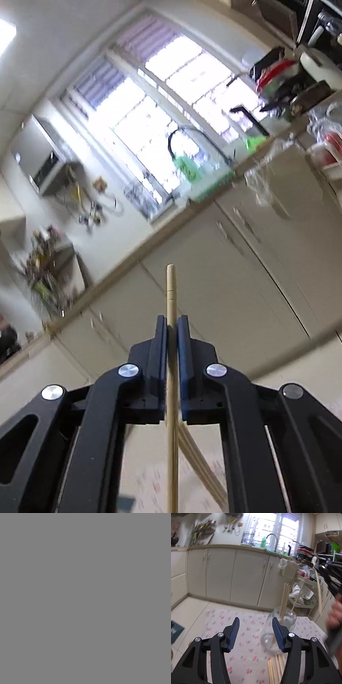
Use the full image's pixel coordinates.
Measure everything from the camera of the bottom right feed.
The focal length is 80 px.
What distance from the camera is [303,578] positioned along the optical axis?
2.274 ft

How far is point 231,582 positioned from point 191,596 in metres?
0.735

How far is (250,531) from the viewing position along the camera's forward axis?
44.14 inches

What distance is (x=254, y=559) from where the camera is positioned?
82.6 cm

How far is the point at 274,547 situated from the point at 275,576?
69.5cm

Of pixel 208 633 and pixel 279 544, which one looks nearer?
pixel 208 633

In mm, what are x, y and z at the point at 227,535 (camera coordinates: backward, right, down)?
(-1062, -515, -1141)

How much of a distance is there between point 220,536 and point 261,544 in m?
0.788

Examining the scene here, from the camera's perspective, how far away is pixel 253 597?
3.424ft

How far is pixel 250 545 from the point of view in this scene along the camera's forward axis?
3.957ft

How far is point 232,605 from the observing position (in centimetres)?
109.9

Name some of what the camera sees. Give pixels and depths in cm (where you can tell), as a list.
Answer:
- white trolley (308, 581): 68.4 cm
- floral tablecloth (245, 626): 28.3 cm
- clear glass jar (280, 622)

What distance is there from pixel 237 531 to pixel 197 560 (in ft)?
2.840

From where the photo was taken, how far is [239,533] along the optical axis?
108.0 centimetres

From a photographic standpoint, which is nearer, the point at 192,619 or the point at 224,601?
the point at 192,619

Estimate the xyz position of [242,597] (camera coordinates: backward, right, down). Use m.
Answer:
(-1.043, -0.176, -0.013)

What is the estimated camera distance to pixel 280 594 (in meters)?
1.020

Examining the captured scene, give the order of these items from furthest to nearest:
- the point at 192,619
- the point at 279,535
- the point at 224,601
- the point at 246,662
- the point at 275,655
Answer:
the point at 279,535
the point at 224,601
the point at 192,619
the point at 275,655
the point at 246,662
